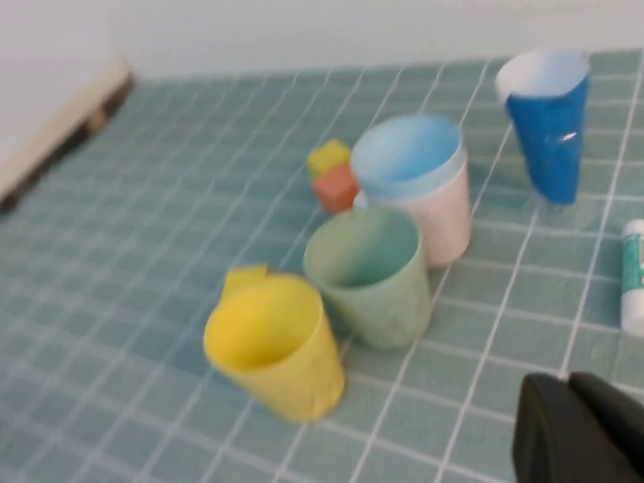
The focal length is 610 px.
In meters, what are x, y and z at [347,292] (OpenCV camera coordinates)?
(0.020, 0.026, 0.374)

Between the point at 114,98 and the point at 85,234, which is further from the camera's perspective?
the point at 114,98

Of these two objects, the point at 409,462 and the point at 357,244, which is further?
the point at 357,244

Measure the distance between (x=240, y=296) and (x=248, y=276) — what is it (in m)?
0.08

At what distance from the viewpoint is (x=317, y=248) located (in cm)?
41.2

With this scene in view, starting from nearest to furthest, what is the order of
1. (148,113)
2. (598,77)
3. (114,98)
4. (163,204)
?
(598,77), (163,204), (148,113), (114,98)

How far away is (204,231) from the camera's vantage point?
0.60m

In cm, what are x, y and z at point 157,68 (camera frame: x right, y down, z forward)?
(-22.6, -26.0, 87.8)

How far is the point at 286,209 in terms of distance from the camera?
0.58 m

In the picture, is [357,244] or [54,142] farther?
[54,142]

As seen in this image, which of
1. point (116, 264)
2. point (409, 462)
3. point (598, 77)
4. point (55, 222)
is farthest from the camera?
point (55, 222)

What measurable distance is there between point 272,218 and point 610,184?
288mm

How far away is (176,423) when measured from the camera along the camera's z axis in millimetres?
450

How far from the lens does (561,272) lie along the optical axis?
43.0cm

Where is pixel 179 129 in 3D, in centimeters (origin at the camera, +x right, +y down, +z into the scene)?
(-16.9, -15.1, 76.3)

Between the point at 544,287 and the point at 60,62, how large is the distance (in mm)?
834

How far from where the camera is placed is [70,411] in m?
0.49

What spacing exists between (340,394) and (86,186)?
0.47 m

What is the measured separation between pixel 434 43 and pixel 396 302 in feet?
1.26

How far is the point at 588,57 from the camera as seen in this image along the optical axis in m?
0.58

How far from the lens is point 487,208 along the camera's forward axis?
19.49 inches

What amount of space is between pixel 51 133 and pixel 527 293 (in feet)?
2.20

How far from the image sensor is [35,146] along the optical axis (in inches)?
31.95
